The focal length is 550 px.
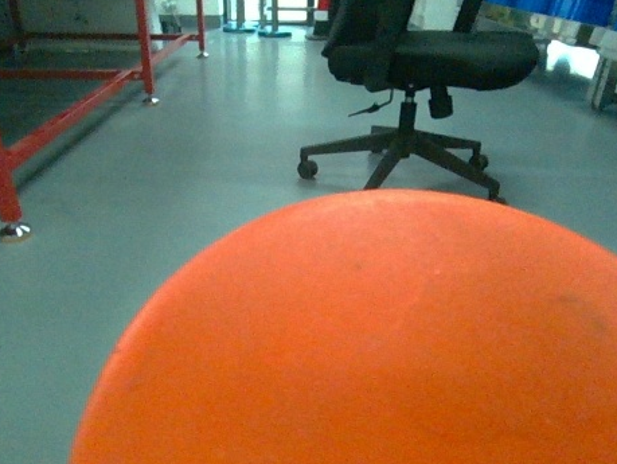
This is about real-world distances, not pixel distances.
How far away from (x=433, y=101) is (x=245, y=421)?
1.64 metres

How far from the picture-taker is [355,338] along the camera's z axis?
0.08 m

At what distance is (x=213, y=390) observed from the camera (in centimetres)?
7.7

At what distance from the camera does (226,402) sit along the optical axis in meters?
0.07

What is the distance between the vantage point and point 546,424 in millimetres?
73

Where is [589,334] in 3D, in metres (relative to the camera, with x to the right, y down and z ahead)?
(0.043, 0.016, 0.082)

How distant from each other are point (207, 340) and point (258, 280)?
0.01 metres

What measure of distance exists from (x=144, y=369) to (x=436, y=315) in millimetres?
45

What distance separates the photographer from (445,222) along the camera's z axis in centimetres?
10.1

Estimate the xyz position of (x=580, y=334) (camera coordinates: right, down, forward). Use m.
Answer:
(0.041, 0.016, 0.082)

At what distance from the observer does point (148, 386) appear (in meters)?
0.08

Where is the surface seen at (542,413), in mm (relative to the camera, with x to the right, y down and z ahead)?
(32, 25, 74)

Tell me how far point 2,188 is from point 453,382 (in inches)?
57.28

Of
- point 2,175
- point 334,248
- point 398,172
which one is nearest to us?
point 334,248

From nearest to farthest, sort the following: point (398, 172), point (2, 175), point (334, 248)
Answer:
1. point (334, 248)
2. point (2, 175)
3. point (398, 172)

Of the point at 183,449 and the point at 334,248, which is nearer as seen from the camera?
the point at 183,449

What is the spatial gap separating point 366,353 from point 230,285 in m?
0.03

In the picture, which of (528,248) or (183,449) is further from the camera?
(528,248)

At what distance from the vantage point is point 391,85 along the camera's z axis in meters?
1.44

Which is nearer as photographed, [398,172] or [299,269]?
[299,269]

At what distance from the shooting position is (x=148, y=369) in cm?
8.0

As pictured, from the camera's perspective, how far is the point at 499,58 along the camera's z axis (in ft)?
4.53

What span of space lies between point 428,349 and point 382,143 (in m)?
1.68
